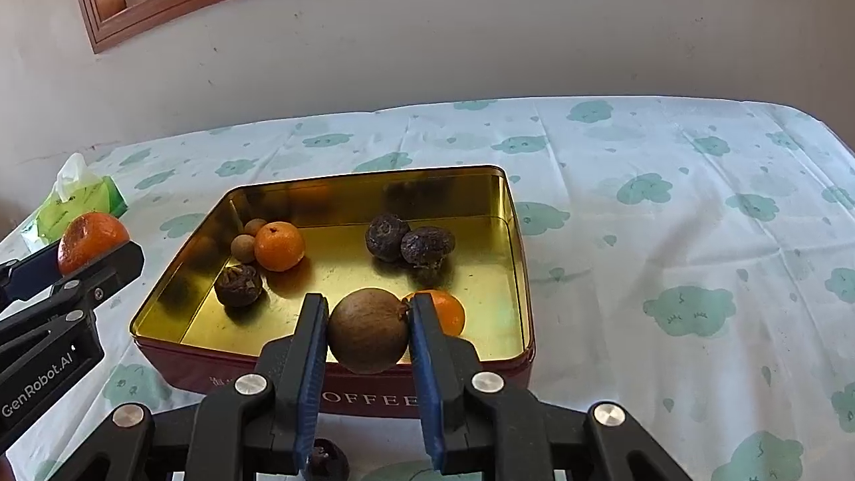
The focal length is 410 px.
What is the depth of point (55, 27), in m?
0.804
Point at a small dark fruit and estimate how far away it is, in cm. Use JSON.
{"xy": [326, 469], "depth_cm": 16.5}
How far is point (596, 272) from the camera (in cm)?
25.3
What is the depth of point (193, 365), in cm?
21.1
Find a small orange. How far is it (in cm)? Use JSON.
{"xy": [278, 243], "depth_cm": 31.4}
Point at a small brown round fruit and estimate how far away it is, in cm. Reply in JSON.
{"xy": [367, 324], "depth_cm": 11.1}
